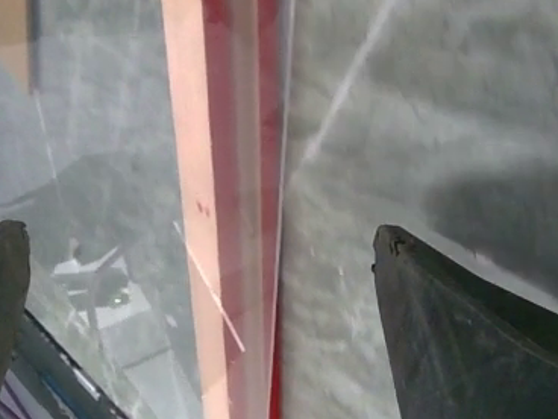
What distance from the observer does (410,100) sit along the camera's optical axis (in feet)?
0.476

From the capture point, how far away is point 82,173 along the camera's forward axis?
28.8 cm

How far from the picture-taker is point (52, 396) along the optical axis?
1.711 ft

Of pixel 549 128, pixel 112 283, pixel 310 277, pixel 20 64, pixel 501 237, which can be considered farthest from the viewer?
pixel 112 283

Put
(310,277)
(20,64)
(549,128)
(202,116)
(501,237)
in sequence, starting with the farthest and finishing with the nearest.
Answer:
(20,64)
(310,277)
(202,116)
(501,237)
(549,128)

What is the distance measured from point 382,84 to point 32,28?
171mm

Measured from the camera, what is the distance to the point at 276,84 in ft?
0.559

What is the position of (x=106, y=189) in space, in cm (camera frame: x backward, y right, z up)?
(-27.8, -7.4, 0.9)

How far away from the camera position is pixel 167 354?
0.312m

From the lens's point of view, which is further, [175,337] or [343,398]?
[175,337]

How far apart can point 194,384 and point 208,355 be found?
0.082 m

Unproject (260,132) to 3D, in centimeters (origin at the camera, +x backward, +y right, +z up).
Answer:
(-17.6, -0.5, 2.1)

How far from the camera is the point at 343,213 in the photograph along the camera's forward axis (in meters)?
0.178

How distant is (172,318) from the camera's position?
291mm

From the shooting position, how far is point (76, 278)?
361 mm

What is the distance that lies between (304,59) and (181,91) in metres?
0.033

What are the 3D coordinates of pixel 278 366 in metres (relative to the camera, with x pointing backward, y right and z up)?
(-0.242, -0.001, -0.056)

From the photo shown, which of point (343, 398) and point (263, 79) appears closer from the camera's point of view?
point (263, 79)

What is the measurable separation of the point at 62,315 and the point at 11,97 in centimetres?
15.9

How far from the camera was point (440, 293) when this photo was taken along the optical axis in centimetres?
10.9

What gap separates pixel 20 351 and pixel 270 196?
1.407ft

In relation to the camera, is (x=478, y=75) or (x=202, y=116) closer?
(x=478, y=75)

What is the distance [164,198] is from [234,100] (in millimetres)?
88
